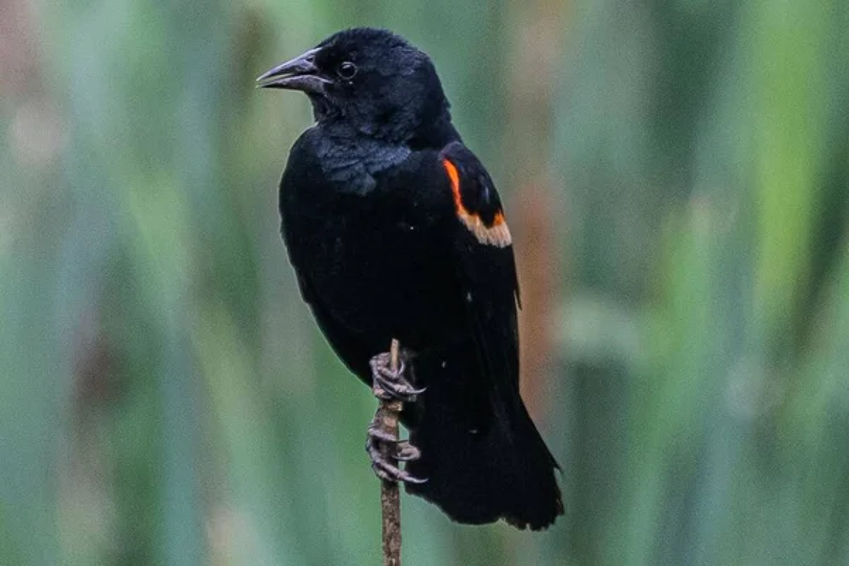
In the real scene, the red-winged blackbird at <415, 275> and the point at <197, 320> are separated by 9.7 centimetres, point to point.
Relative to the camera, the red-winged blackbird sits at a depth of 70.1 centimetres.
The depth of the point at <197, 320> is 63.6 centimetres.
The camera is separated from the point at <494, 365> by 70.0 centimetres.
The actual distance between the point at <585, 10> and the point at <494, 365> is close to 13.0 centimetres.
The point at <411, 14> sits 66.0 centimetres from the camera.
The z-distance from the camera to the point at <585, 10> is 69.9 centimetres.
